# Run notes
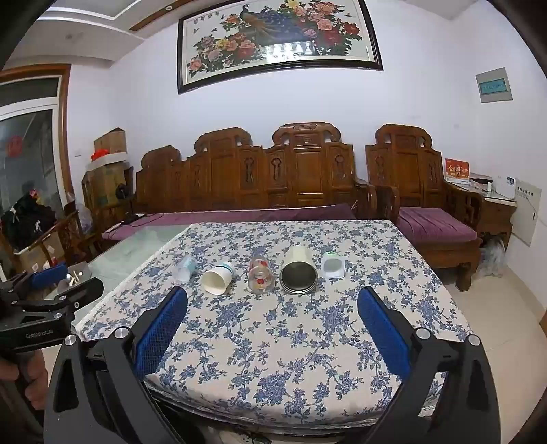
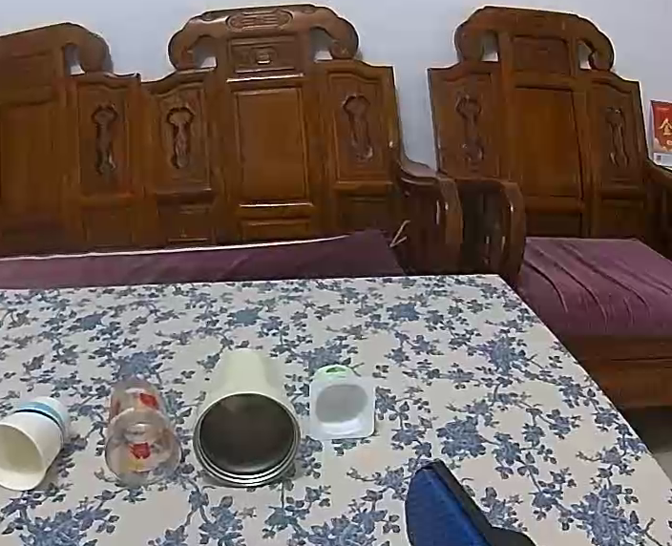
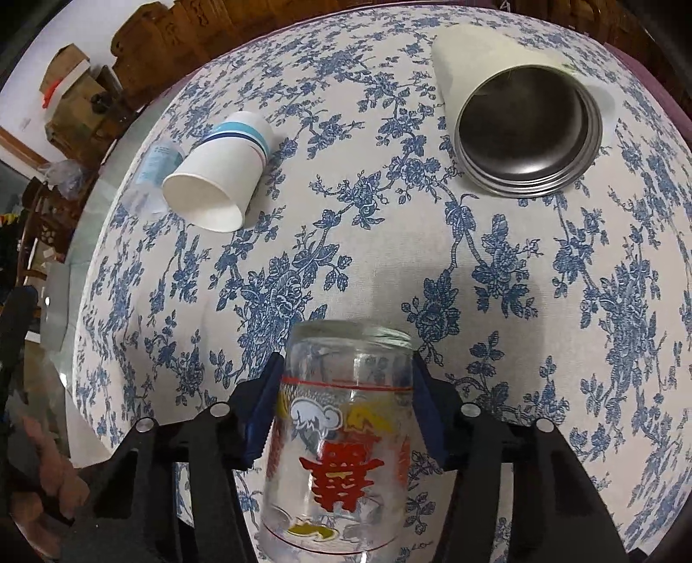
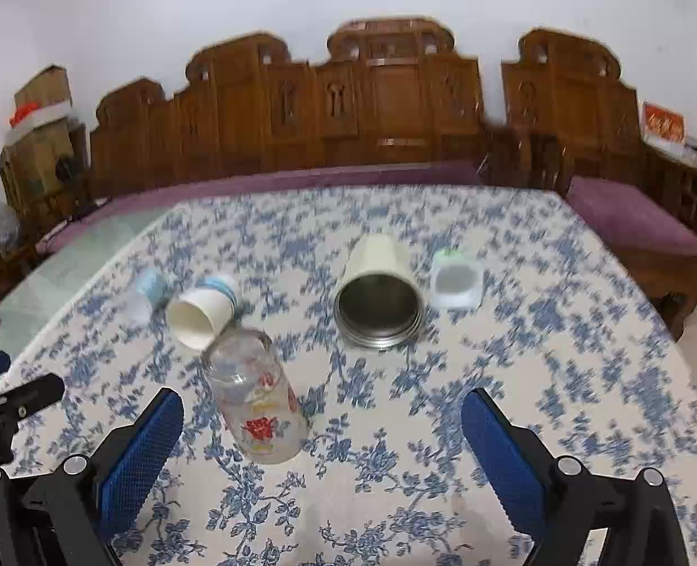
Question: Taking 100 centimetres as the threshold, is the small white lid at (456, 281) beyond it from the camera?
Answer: No

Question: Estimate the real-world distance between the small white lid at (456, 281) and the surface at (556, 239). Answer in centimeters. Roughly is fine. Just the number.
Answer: 29

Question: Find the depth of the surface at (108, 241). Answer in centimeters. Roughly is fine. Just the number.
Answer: 74

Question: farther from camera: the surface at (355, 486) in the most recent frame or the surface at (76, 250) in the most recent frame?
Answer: surface at (76, 250) in the most recent frame

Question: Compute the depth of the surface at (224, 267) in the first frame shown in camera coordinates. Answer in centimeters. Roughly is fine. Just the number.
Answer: 53

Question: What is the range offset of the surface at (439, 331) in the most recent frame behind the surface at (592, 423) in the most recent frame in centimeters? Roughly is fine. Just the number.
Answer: 13

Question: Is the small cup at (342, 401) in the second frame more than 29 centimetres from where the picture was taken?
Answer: Yes

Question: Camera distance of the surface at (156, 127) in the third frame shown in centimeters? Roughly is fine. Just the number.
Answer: 38

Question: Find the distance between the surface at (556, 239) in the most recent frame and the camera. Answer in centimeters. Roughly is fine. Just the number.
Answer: 53

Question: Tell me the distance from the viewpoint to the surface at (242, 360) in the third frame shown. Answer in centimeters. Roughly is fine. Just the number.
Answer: 16

